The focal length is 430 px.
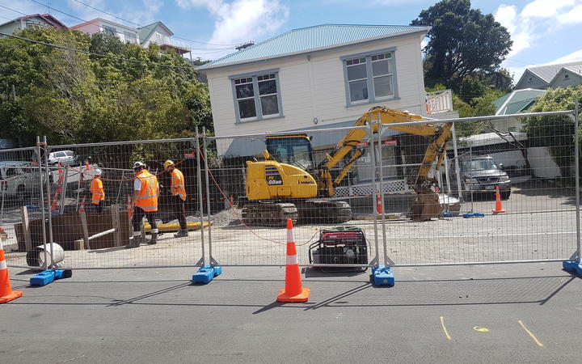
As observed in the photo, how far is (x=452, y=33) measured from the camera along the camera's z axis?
177ft

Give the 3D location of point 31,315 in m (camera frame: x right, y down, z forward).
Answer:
(-3.34, 1.71, 5.48)

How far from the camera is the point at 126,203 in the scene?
1320 centimetres

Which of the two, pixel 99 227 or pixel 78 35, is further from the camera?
pixel 78 35

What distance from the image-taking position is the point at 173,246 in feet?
32.8

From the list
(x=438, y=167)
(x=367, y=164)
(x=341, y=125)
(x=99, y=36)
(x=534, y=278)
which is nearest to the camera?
(x=534, y=278)

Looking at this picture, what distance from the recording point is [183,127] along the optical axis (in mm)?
23875

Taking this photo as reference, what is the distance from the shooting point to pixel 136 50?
3681cm

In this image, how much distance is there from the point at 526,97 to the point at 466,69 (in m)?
15.8

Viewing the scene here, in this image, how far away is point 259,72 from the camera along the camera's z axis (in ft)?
67.2

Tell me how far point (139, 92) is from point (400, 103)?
13.0m

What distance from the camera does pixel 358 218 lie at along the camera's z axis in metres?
13.0

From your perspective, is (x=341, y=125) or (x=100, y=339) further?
(x=341, y=125)

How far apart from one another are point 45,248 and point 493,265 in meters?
7.31

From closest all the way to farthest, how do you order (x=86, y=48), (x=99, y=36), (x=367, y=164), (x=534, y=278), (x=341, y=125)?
1. (x=534, y=278)
2. (x=367, y=164)
3. (x=341, y=125)
4. (x=86, y=48)
5. (x=99, y=36)

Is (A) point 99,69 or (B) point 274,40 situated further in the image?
(A) point 99,69

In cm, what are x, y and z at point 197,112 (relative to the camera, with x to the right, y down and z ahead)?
(-697, -522, 3184)

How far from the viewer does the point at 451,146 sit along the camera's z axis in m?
16.8

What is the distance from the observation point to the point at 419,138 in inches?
503

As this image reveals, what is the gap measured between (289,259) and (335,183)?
7.65 metres

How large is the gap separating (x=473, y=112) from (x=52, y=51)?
29571 mm

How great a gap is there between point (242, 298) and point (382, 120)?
9.31 metres

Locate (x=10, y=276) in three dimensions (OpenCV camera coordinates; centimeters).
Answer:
(-495, 167, 754)
